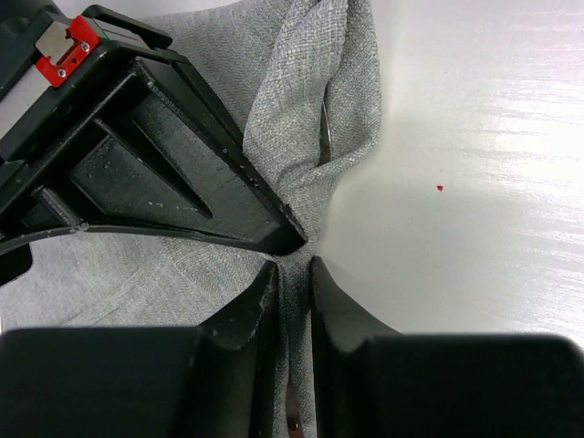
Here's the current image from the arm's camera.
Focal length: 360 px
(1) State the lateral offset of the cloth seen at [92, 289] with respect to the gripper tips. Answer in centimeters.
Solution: 13 left
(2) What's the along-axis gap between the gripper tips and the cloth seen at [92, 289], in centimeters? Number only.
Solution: 3
